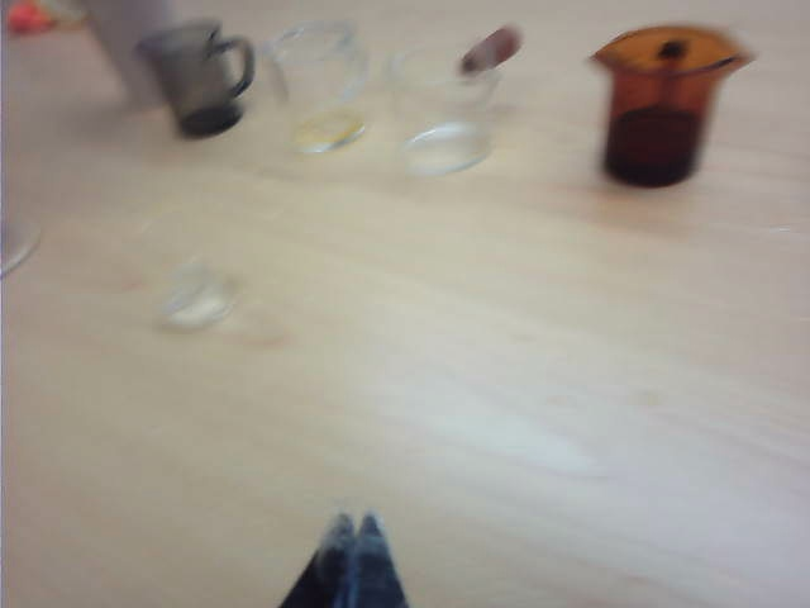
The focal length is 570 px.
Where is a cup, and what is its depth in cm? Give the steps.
Pixel: (184, 56)
Edge pixels: (182, 25), (234, 123)
Size in the image = √((234 - 182)² + (123 - 25)²) = 111 px
True size ≈ 7.8 cm
Depth = focal length · true size / size in the image = 570 · 7.8 / 111 = 40.1 cm
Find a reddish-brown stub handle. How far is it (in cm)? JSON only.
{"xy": [501, 43], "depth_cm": 36.1}
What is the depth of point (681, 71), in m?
0.26
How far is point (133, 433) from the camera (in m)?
0.23
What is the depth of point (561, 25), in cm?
46.7
